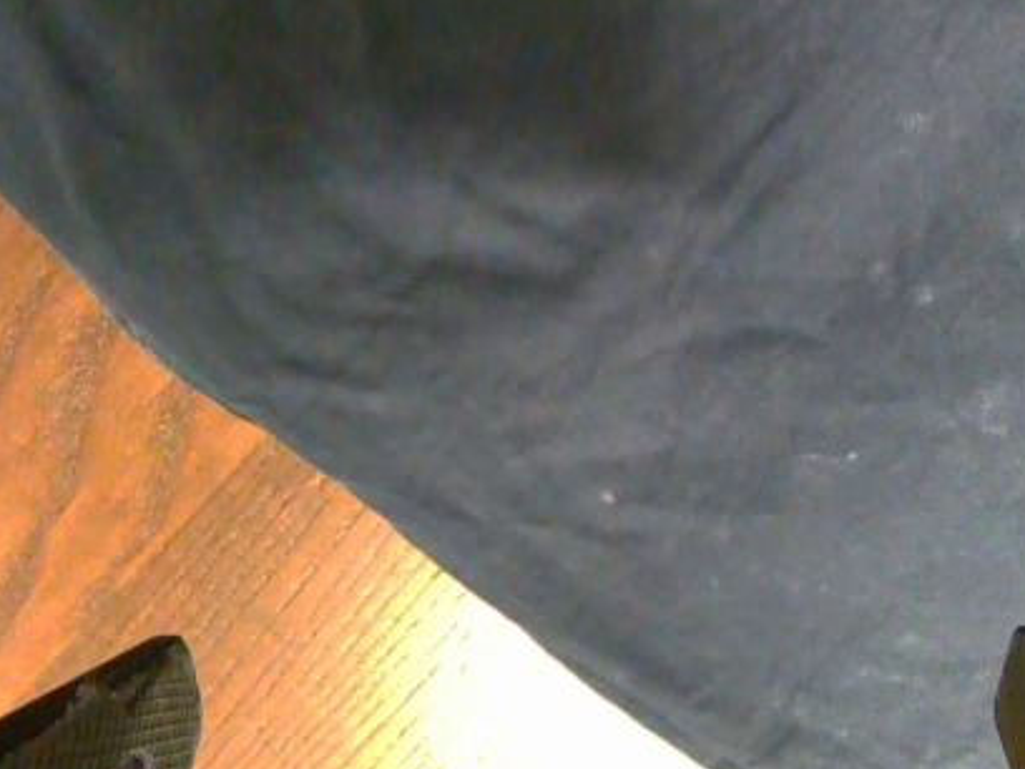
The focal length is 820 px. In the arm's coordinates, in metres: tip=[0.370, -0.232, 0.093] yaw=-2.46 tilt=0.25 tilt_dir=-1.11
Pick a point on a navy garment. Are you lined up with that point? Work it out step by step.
Navy garment: at (807, 287)
Going straight down, the gripper lands at: (570, 475)
Error right in the picture ≈ 0.052 m
Error up in the picture ≈ 0.044 m
Picture right, in the arm's axes = (cos(yaw), sin(yaw)) = (cos(-2.46), sin(-2.46)) = (-0.777, -0.630)
Picture up, in the arm's axes = (-sin(yaw), cos(yaw)) = (0.630, -0.777)
Move = error right * picture right + error up * picture up = 0.052 * (-0.777, -0.630) + 0.044 * (0.630, -0.777) = (-0.013, -0.067) m
Target = tip + move = (0.370, -0.232) + (-0.013, -0.067) = (0.357, -0.299) m
Distance to move = sqrt((-0.013)^2 + (-0.067)^2) = 0.068 m
Lined up (within 0.02 m)? 0.068 >= 0.02, so no
